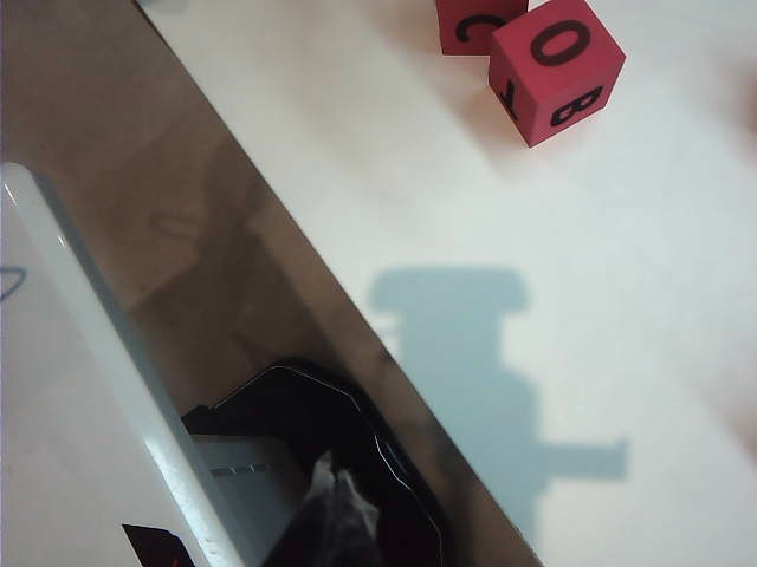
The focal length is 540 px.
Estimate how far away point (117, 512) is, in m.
0.32
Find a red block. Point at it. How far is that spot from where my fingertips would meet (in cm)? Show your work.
Where the fingertips would meet: pixel (335, 490), depth ≈ 9.6 cm
Red block: pixel (556, 62), depth ≈ 27.9 cm
Forward = object depth - fingertip depth = 27.9 - 9.6 = 18.3 cm
Right of the fingertips ≈ 9.7 cm
Down from the fingertips ≈ -15.1 cm
Straight-line distance = √(forward² + right² + down²) = √(18.3² + 9.7² + (-15.1)²) = 25.6 cm
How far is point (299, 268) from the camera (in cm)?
111.4
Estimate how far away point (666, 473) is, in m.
0.28
